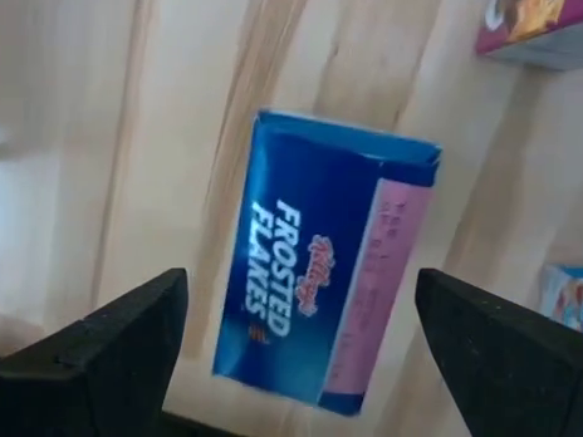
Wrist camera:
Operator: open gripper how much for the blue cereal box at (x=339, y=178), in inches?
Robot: About 1.6 inches across.
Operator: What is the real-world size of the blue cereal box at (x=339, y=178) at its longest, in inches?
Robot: Looks like 2.7 inches.
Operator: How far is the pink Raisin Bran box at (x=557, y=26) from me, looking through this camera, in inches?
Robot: Its depth is about 4.7 inches.
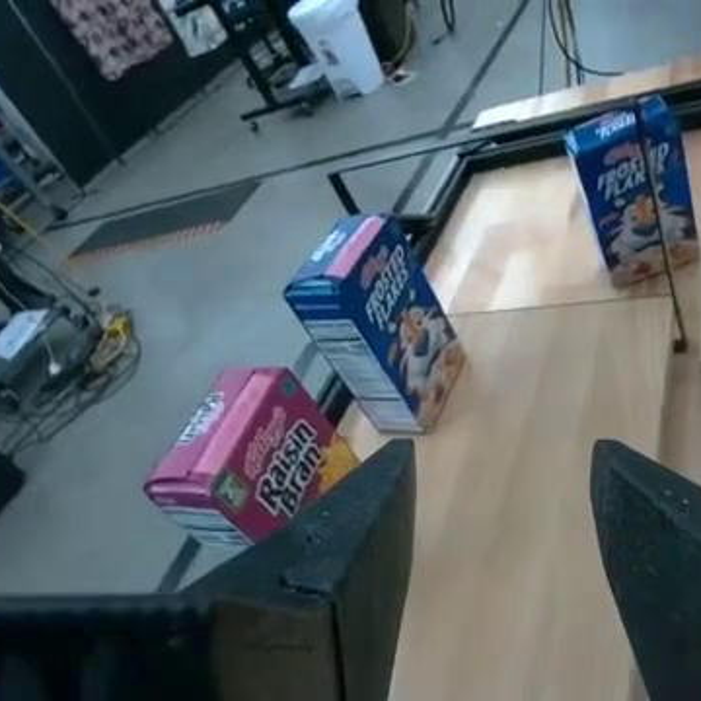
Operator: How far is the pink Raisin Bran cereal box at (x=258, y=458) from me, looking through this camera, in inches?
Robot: Its depth is about 10.8 inches.
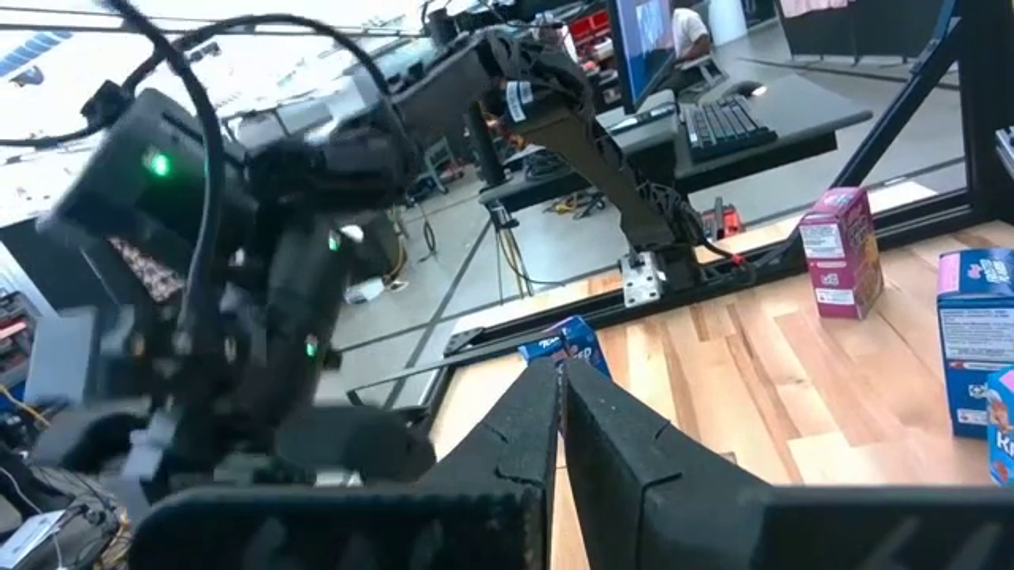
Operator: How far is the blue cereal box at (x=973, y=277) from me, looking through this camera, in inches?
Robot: Its depth is about 13.7 inches.
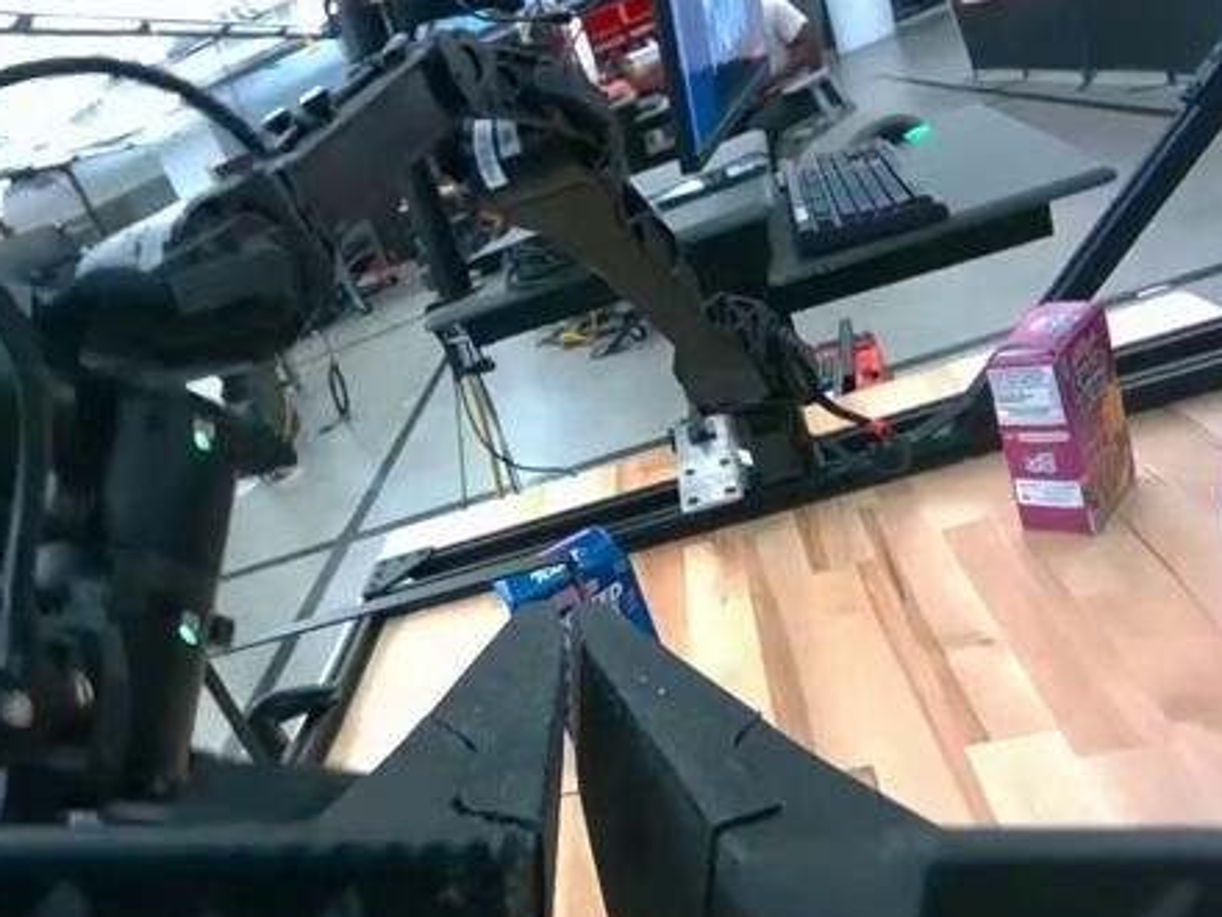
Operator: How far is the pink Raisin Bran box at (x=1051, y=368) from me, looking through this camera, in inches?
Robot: Its depth is about 19.9 inches.
